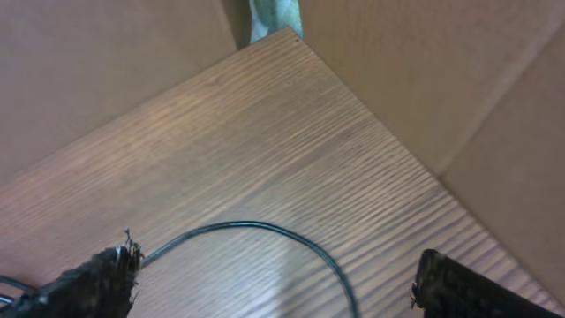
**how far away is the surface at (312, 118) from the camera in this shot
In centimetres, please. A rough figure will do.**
28 centimetres

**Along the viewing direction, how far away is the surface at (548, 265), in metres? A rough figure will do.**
0.18 metres

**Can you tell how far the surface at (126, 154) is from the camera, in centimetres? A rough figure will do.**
30 centimetres

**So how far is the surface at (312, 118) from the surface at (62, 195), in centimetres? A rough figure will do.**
27 centimetres

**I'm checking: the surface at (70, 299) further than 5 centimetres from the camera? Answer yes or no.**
yes

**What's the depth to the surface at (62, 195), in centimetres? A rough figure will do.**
29 centimetres

